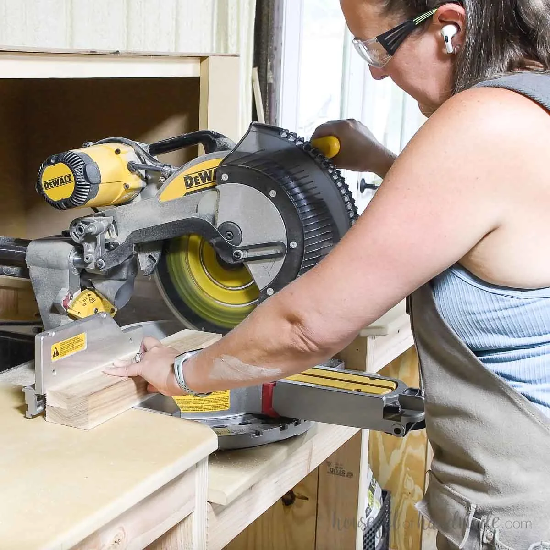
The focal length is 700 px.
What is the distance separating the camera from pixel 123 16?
1.28 m

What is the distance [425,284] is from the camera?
874 mm

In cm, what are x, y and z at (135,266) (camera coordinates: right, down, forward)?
(-23, -1, 116)

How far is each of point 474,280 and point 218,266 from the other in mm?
447

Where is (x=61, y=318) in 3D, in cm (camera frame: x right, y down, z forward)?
(-34, 7, 111)

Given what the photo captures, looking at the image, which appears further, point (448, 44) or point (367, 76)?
point (367, 76)

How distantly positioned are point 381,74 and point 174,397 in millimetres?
560

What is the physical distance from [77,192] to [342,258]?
486 mm

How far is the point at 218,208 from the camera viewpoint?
1.07 meters

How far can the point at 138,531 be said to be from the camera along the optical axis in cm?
78

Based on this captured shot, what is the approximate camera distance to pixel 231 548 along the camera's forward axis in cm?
195

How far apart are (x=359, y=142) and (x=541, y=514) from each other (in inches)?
26.3

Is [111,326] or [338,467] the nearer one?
[111,326]

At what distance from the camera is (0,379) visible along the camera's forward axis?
1110 mm

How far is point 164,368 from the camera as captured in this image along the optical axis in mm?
976

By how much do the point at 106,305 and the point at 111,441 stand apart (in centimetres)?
33

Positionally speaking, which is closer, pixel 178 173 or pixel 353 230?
pixel 353 230

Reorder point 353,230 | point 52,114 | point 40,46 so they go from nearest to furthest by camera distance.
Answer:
point 353,230 → point 40,46 → point 52,114

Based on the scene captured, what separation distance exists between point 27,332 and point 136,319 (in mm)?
219

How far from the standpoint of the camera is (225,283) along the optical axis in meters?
1.14

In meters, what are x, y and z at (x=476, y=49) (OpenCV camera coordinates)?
(0.24, -0.27, 0.83)

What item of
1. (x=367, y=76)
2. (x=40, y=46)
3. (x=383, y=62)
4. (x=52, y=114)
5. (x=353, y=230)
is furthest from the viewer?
(x=367, y=76)

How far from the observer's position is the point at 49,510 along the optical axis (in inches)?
27.2
